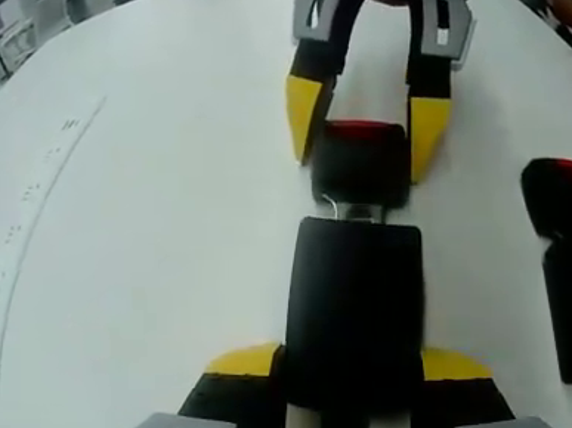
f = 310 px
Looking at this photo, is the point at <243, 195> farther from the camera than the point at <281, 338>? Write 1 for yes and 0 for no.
1
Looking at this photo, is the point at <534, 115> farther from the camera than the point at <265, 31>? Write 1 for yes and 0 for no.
0
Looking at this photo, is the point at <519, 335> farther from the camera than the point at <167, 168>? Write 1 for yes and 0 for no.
0
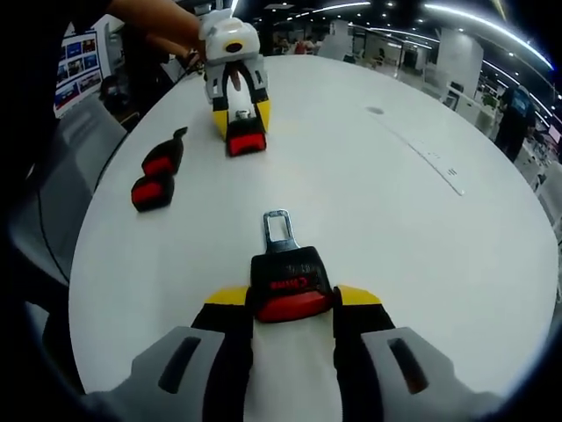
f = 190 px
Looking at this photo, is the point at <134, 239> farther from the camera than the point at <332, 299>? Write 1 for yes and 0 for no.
1
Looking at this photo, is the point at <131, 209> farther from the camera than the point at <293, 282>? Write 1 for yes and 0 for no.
1
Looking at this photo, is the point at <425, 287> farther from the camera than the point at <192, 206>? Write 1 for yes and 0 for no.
0
